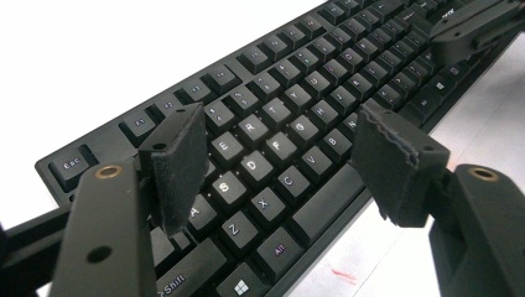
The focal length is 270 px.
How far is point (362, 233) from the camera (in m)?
0.152
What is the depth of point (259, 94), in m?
0.171
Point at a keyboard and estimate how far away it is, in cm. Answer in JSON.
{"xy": [344, 58], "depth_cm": 19.3}
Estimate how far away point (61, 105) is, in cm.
16.6
